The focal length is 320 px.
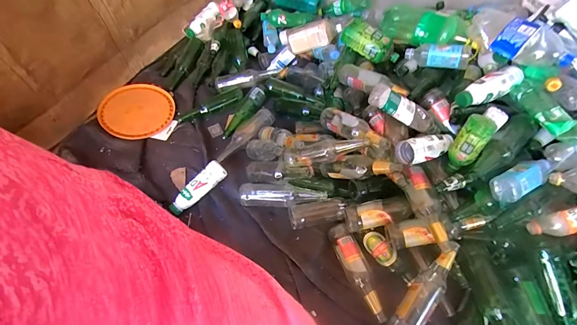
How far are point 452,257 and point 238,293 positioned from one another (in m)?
0.698

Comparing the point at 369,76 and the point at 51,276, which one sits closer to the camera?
the point at 51,276

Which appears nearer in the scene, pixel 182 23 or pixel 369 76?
pixel 369 76

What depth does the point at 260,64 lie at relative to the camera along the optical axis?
53.14 inches

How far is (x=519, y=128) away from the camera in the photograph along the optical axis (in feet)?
2.545

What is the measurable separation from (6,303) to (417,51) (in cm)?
101.7

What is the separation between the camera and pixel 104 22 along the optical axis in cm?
113.8

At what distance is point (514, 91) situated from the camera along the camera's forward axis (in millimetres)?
839

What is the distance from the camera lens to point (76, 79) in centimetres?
109.9

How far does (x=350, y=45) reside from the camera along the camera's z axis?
3.656 feet

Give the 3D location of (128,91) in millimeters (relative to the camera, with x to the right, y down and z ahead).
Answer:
(-624, -275, 1232)

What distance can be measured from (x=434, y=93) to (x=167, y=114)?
0.917 metres

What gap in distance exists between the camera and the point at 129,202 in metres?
0.178

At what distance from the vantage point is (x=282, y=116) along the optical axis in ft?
3.890

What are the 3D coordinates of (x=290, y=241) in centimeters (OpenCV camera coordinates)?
(0.6, 22.7, 90.6)

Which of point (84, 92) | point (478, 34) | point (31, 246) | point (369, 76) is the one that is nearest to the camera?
point (31, 246)

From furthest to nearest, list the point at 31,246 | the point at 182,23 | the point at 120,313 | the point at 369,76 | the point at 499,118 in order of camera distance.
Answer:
1. the point at 182,23
2. the point at 369,76
3. the point at 499,118
4. the point at 120,313
5. the point at 31,246

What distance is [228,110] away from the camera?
1.205 metres

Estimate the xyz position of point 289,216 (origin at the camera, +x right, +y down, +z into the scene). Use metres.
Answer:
(0.003, 0.158, 0.924)

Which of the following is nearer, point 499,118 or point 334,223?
point 499,118

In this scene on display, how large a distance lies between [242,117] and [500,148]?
2.658 ft

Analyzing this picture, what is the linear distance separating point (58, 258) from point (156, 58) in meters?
1.368

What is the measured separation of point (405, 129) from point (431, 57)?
9.57 inches
